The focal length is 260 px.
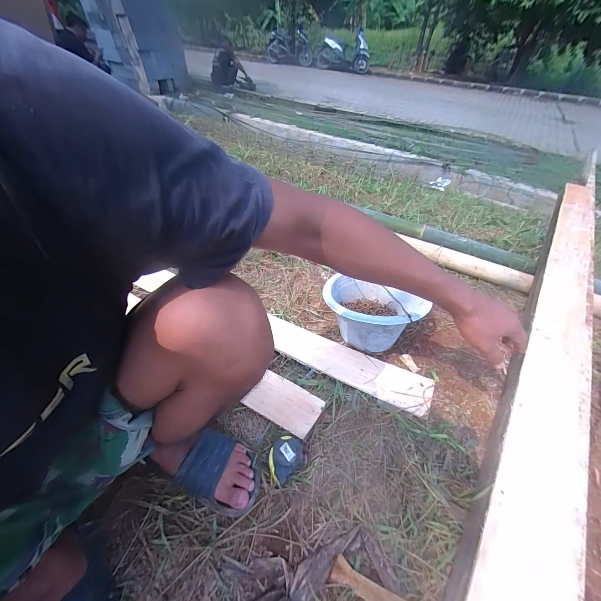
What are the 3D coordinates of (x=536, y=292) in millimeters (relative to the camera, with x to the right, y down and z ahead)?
(698, -25, 767)

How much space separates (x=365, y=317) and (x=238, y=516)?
1.467 feet

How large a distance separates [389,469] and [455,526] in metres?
0.12

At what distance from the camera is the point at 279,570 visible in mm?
421

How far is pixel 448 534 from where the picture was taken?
434 millimetres

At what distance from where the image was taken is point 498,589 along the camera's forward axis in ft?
1.12

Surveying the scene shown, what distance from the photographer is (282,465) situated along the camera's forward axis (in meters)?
0.49

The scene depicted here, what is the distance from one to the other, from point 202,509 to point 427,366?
572mm

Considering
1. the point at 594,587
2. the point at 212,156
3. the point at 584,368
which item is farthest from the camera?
the point at 584,368

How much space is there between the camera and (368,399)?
0.60m

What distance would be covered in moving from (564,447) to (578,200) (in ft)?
4.05

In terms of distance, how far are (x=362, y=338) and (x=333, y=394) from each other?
6.18 inches

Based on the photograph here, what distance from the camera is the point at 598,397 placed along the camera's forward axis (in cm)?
60.5

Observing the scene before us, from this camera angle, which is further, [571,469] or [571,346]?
[571,346]

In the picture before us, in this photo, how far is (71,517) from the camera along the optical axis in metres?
0.35

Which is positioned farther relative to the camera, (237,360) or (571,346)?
(571,346)

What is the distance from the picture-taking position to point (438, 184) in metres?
2.16

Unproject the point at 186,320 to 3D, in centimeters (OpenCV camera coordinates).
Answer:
(-9.1, 1.6, 20.6)

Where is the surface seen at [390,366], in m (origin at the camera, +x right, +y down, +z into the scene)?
(0.227, 0.167, 0.653)

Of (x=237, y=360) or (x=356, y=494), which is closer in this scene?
(x=237, y=360)

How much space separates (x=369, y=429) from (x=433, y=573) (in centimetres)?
22.3

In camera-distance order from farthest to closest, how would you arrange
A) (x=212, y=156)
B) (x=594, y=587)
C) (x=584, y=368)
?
(x=584, y=368)
(x=594, y=587)
(x=212, y=156)

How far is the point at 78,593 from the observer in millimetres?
388
